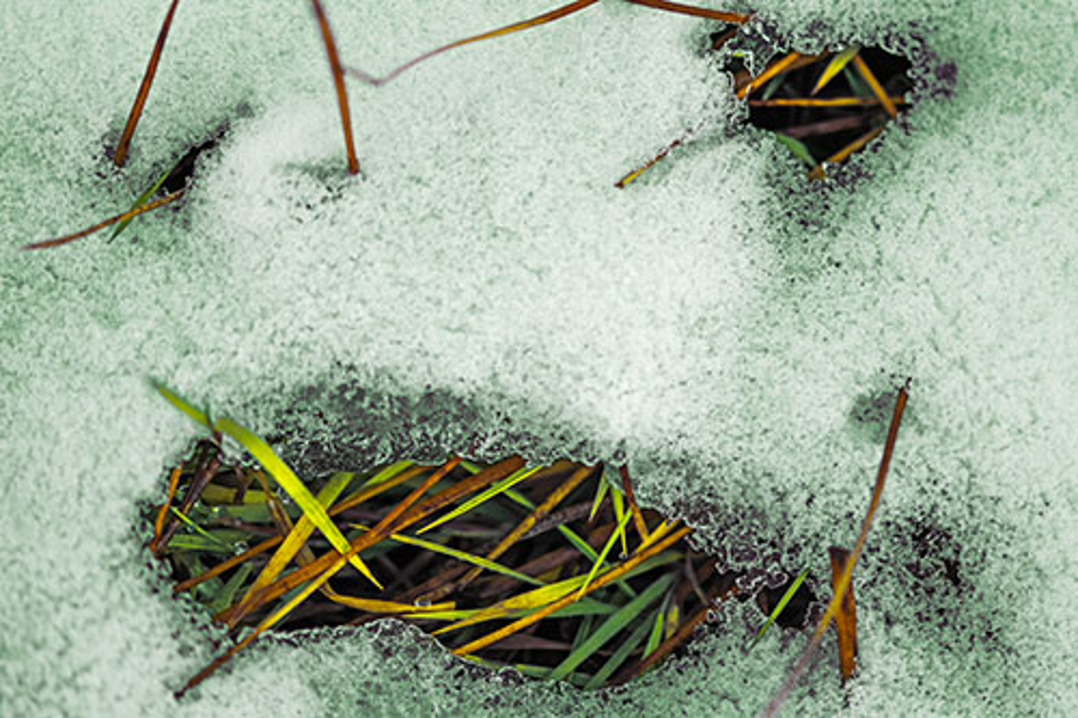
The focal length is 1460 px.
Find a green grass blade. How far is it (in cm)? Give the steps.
Position in the image: (462, 557)
Edges: (352, 525), (544, 583)
Size in pixels = √((544 − 352)² + (583 − 525)²) = 201 px
Real size ≈ 5.2 cm
Depth = focal length × real size ÷ size in pixels = 1460 × 5.2 ÷ 201 = 37.8 cm
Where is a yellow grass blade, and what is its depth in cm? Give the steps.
Position in the image: (572, 598)
Edges: (453, 654), (688, 531)
Size in pixels = √((688 − 453)² + (654 − 531)²) = 265 px
Real size ≈ 6.9 cm
Depth = focal length × real size ÷ size in pixels = 1460 × 6.9 ÷ 265 = 38.0 cm
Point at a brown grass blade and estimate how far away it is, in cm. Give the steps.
Position in the image: (850, 561)
Edges: (777, 712), (906, 380)
Size in pixels = √((906 − 777)² + (712 − 380)²) = 356 px
Real size ≈ 8.8 cm
Depth = focal length × real size ÷ size in pixels = 1460 × 8.8 ÷ 356 = 36.1 cm
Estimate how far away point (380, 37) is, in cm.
36.5
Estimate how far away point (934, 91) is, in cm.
37.0
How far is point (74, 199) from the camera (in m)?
0.360
